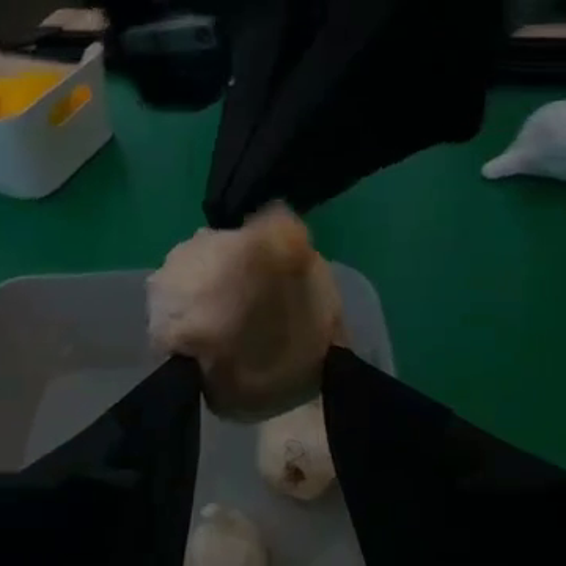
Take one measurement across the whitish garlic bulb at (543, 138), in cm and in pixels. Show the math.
Actual span ≈ 4.9 cm
Opposite edges: (543, 107), (543, 176)
Span in pixels = 176 - 107 = 69 px
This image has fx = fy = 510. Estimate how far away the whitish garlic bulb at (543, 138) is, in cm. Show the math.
Distance from the camera = focal length * actual span / span in pixels = 510 * 4.9 / 69 = 36.2 cm
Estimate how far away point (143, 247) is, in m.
0.391
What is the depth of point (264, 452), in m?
0.251
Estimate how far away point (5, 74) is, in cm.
49.8
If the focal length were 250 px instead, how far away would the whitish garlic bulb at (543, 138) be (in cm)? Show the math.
Distance from the camera = focal length * actual span / span in pixels = 250 * 4.9 / 69 = 17.8 cm
